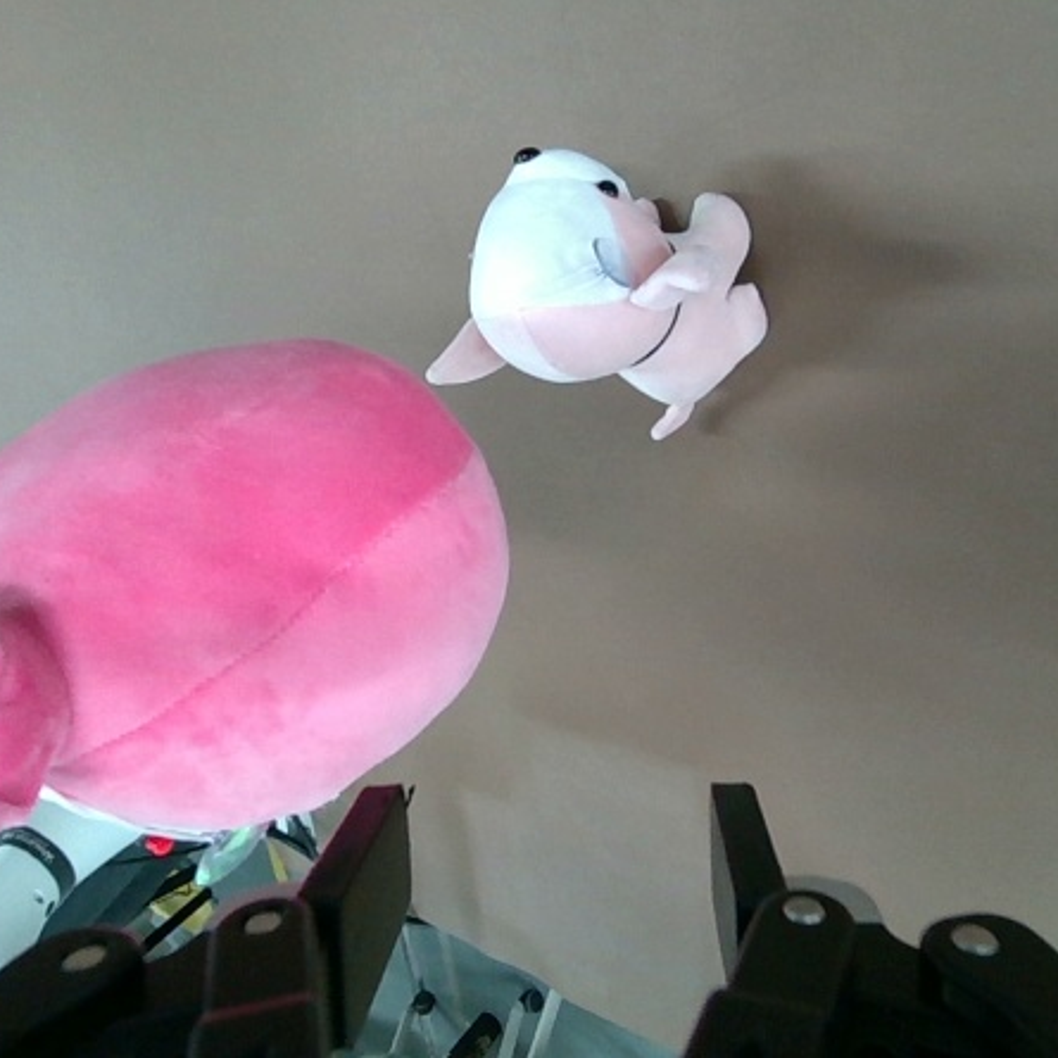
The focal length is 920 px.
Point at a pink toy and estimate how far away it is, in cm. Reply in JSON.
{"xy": [217, 588], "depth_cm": 21.9}
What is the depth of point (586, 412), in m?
0.651
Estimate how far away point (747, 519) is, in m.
0.613
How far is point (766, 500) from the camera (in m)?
0.600
